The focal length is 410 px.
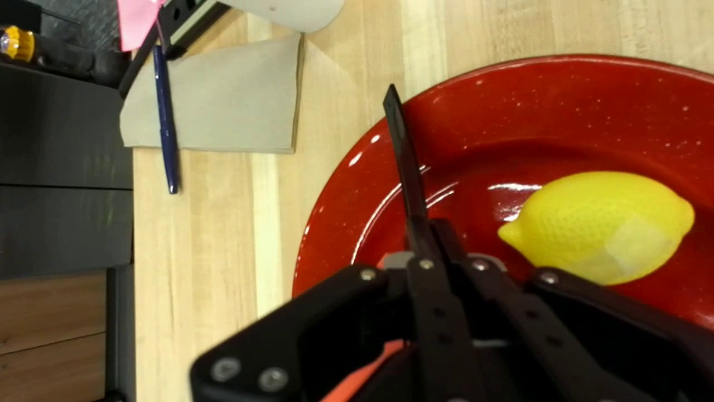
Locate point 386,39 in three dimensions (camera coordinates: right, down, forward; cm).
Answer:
(1.7, -9.7, 24.6)

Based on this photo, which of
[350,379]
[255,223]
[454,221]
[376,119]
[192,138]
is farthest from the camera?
[192,138]

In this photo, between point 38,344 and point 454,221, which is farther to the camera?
point 38,344

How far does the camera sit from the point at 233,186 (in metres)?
0.32

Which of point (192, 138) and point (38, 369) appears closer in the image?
point (192, 138)

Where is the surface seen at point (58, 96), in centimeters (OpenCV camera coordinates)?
(-147.6, -51.7, 202.5)

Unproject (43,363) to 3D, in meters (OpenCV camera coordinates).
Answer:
(-1.491, 0.773, 1.945)

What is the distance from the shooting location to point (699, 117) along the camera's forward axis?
0.15 m

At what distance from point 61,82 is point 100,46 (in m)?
0.86

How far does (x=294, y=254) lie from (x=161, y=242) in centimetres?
16.7

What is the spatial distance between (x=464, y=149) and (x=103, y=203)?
7.821 ft

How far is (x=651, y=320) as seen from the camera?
10.1 centimetres

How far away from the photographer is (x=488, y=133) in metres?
0.20

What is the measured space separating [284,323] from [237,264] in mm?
231

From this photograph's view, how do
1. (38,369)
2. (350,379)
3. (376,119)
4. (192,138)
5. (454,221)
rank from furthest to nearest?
(38,369) > (192,138) > (376,119) > (454,221) > (350,379)

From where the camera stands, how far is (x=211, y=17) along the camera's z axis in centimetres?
33.6

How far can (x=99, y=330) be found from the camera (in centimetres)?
216.4

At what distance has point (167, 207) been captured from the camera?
0.37 m

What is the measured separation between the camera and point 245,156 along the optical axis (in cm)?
31.6

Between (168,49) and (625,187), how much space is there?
364 mm

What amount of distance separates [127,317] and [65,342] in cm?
29.8

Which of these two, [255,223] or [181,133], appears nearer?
[255,223]

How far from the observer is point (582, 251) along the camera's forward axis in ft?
0.50
